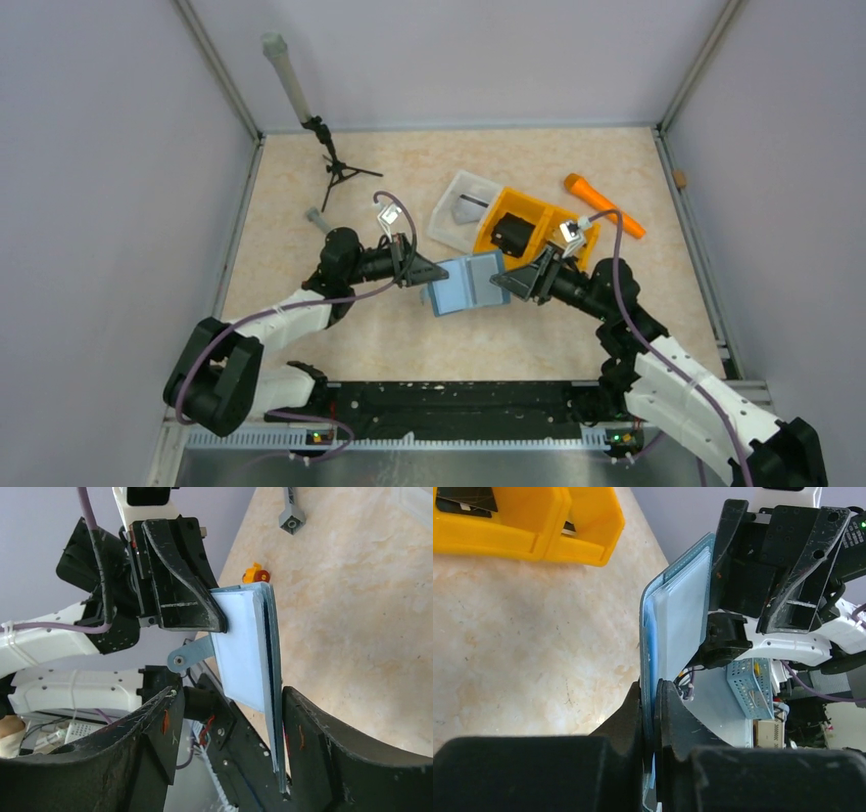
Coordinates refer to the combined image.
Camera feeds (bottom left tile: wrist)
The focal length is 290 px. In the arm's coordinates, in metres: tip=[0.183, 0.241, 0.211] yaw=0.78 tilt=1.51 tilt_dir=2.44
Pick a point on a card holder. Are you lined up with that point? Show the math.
Card holder: pixel (246, 650)
Going straight down, the gripper lands at: (432, 750)
Error right in the picture ≈ -0.034 m
Error up in the picture ≈ 0.057 m
Picture right, in the arm's axes = (cos(yaw), sin(yaw)) = (cos(0.78), sin(0.78)) = (0.711, 0.703)
Picture up, in the arm's axes = (-sin(yaw), cos(yaw)) = (-0.703, 0.711)
Move = error right · picture right + error up · picture up = -0.034 · (0.711, 0.703) + 0.057 · (-0.703, 0.711) = (-0.064, 0.017) m
Target = tip + move = (0.183, 0.241) + (-0.064, 0.017) = (0.119, 0.258) m
Distance to move = √((-0.064)² + 0.017²) = 0.066 m
Lined up (within 0.02 m)? 0.066 ≥ 0.02, so no
